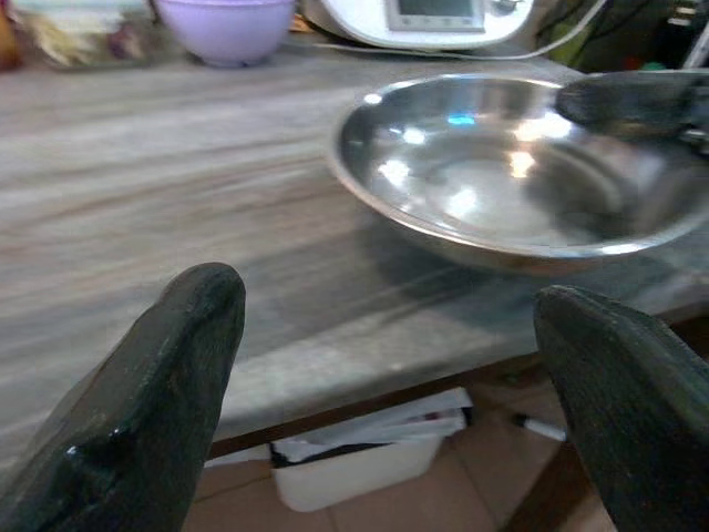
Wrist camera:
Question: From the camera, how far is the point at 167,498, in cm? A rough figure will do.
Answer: about 7 centimetres

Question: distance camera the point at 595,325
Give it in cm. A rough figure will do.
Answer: about 8 centimetres

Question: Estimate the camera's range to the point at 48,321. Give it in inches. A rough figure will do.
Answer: about 7 inches

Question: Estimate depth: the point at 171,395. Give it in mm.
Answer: about 64 millimetres

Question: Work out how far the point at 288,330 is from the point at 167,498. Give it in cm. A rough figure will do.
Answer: about 11 centimetres

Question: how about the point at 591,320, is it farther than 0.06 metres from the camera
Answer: yep

